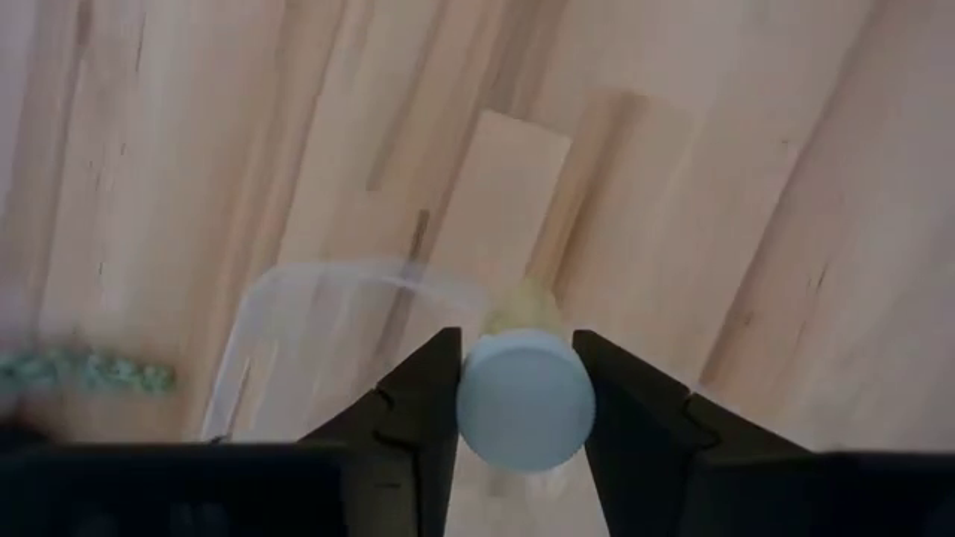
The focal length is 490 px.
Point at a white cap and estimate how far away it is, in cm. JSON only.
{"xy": [525, 390], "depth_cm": 8.5}
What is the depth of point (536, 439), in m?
0.087
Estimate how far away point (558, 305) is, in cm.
22.0
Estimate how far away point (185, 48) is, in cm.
21.1
